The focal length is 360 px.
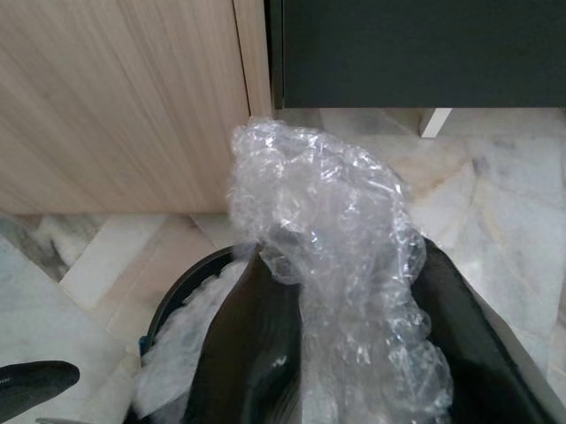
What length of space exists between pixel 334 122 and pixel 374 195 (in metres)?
0.888

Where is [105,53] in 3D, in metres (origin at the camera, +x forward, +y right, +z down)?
(0.359, -0.180, -0.156)

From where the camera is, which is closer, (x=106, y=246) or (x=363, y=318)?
(x=363, y=318)

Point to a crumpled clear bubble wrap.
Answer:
(332, 265)

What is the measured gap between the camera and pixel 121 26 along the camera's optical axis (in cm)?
33.0

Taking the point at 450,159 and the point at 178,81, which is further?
the point at 450,159

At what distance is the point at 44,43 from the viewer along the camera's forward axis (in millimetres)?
346

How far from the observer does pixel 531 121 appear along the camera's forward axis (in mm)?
905

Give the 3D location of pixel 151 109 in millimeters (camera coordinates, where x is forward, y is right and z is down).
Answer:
(437, -162, -121)

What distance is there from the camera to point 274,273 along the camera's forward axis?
6.9 centimetres

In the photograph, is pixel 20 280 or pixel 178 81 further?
pixel 20 280

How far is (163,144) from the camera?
1.676 feet

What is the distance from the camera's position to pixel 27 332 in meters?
0.738

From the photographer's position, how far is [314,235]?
76mm

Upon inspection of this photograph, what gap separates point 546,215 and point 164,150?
83.3cm

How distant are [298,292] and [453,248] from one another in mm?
820

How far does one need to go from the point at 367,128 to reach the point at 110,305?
2.386ft

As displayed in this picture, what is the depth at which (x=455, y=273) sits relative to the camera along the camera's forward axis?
0.075m
